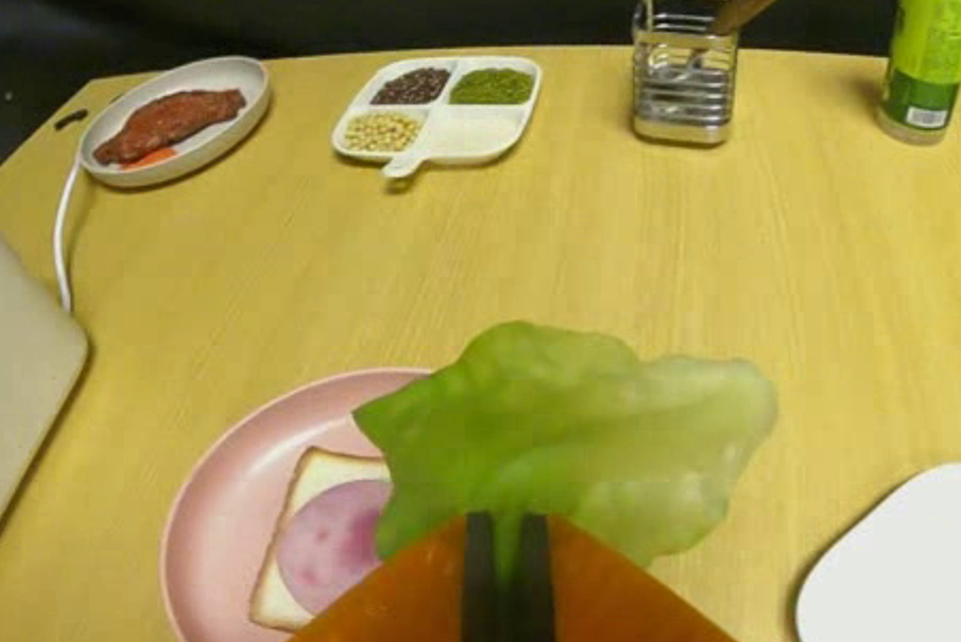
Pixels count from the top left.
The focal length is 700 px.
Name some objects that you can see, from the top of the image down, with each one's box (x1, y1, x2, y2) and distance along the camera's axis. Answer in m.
1. white divided dish: [332, 55, 543, 179]; 0.527 m
2. cooked meat: [94, 90, 245, 166]; 0.599 m
3. bread slice: [249, 446, 390, 631]; 0.291 m
4. ham slice: [275, 478, 390, 616]; 0.254 m

